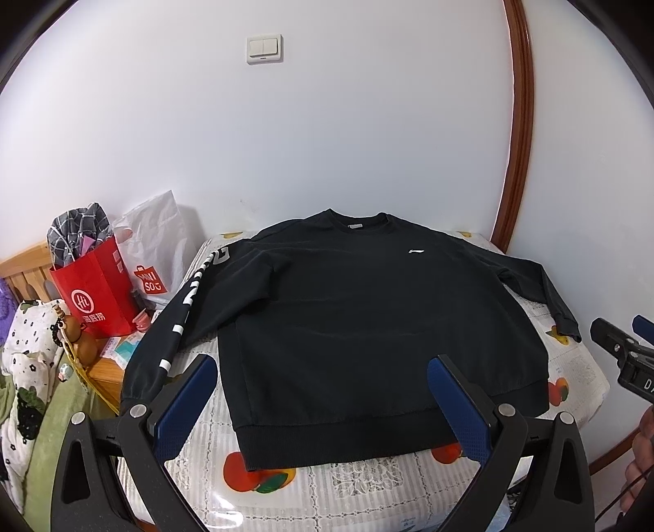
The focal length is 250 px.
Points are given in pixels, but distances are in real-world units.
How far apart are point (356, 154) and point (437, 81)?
34.4 cm

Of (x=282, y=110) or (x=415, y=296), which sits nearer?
(x=415, y=296)

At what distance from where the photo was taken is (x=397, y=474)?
0.211 metres

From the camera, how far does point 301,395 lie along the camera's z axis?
290mm

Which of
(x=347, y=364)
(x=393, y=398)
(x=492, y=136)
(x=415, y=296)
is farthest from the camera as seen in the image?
(x=492, y=136)

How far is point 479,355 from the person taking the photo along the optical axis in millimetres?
329

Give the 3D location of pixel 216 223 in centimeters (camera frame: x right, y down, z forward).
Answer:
(-31.1, -17.3, 66.4)

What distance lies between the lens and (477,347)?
1.123ft

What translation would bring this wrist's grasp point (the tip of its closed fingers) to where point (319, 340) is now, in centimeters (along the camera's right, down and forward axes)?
(-0.6, 4.7, 23.3)

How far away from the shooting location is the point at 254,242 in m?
0.601

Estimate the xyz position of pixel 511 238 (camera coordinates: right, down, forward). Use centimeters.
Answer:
(68.7, -16.6, 72.7)

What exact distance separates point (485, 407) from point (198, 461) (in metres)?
0.301

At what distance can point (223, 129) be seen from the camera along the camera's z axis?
519 mm

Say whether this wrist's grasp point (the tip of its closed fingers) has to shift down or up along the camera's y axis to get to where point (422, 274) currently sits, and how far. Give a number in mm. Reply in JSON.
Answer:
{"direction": "up", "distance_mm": 55}

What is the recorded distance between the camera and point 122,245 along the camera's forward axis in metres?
0.495

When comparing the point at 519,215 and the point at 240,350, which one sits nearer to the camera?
the point at 240,350

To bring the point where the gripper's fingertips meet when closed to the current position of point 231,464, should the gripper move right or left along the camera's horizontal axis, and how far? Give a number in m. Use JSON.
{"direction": "left", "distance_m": 0.105}

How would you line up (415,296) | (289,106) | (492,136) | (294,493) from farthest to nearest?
(492,136), (289,106), (415,296), (294,493)

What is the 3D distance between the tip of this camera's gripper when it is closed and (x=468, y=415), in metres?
0.080

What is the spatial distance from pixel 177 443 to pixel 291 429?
0.218m

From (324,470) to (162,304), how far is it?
641 mm

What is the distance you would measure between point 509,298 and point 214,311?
0.557m

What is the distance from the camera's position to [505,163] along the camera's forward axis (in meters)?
0.626

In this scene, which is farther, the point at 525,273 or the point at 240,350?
the point at 525,273

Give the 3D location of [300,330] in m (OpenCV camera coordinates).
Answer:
(-0.037, 0.071, 0.380)

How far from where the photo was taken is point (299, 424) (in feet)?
0.845

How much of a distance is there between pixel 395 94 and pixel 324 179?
31.5cm
